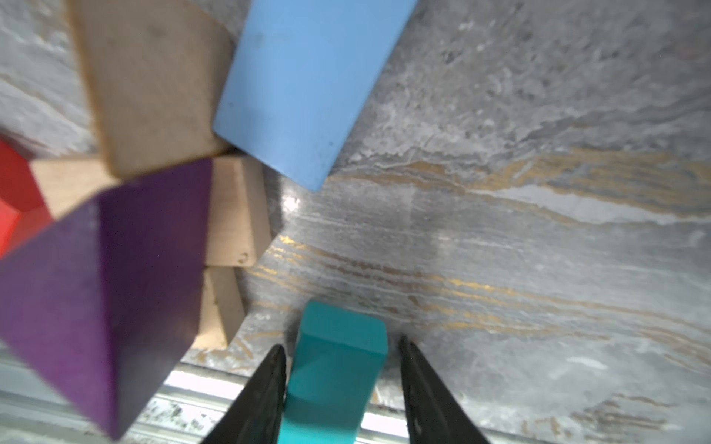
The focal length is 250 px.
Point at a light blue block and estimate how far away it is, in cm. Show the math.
Position in the image: (314, 48)
Edges: (242, 32), (367, 97)
Apparent size = sqrt((367 - 242)**2 + (97 - 32)**2) = 141 px
Actual size ~ 3.0 cm
Distance = focal length * actual size / apparent size = 250 * 3.0 / 141 = 5.3 cm
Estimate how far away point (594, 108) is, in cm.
6.3
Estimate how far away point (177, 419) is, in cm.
11.1
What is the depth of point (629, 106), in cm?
6.3
